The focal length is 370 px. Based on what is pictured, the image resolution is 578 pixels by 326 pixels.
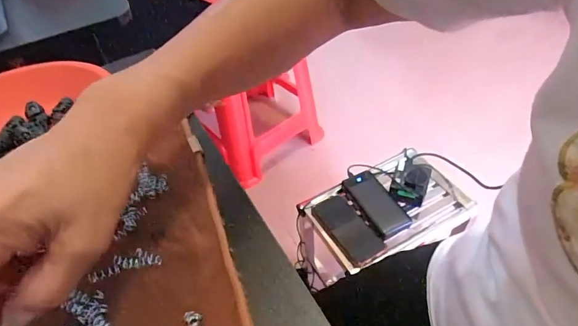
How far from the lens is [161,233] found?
258 mm

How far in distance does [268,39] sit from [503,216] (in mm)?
240

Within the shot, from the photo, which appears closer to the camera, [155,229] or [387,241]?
[155,229]

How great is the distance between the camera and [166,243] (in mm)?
253

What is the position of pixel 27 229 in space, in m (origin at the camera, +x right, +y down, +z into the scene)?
(-0.116, 0.029, 0.161)

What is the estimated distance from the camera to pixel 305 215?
2.627ft

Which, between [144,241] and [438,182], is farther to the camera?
[438,182]

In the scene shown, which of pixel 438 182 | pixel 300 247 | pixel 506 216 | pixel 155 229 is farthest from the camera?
pixel 300 247

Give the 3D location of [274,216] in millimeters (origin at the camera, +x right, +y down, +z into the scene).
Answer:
(-52, 190, 1313)

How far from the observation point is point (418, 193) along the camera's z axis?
77.0cm

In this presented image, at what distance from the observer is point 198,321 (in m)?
0.214

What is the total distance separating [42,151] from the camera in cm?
18.3

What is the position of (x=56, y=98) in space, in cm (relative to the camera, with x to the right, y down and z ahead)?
(-23.9, -6.7, 37.7)

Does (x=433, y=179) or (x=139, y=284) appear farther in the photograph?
(x=433, y=179)

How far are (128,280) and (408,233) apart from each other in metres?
0.611

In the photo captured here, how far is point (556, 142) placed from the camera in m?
0.213

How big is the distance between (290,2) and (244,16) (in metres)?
0.051

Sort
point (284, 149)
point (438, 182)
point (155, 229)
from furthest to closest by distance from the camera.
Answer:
1. point (284, 149)
2. point (438, 182)
3. point (155, 229)

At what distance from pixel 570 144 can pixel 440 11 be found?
0.129 meters

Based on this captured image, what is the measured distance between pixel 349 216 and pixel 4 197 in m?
0.668

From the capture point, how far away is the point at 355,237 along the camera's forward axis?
2.414 feet

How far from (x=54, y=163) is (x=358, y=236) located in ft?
2.062

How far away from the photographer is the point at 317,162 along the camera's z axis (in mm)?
1367
